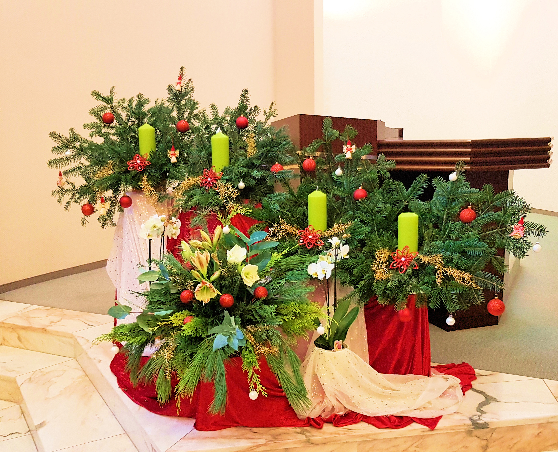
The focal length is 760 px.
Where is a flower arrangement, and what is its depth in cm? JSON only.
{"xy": [221, 315], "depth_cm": 263.4}
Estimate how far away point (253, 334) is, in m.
2.593
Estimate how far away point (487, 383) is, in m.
3.059
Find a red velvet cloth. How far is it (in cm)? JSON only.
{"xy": [261, 406], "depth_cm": 275.8}
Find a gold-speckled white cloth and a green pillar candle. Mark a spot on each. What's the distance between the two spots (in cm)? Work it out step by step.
Gold-speckled white cloth: at (373, 388), depth ≈ 280.2 cm
Green pillar candle: at (219, 150), depth ≈ 313.1 cm
Gap across the image ≈ 109.3 cm
Depth gap = 313.1 − 280.2 = 32.9 cm
Straight-line distance = √(gap across the image² + depth gap²) = √(109.3² + 32.9²) = 114.1 cm
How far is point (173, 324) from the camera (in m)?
2.652
